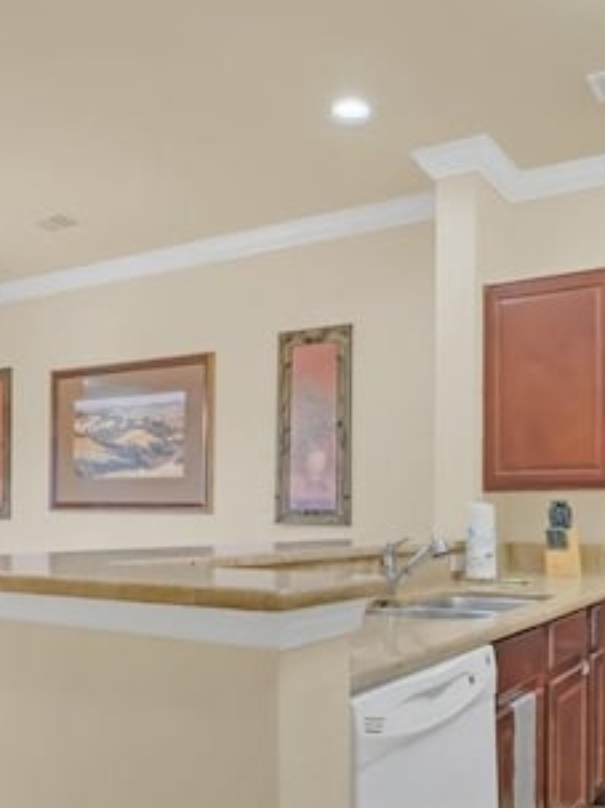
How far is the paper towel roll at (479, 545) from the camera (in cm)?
338.3
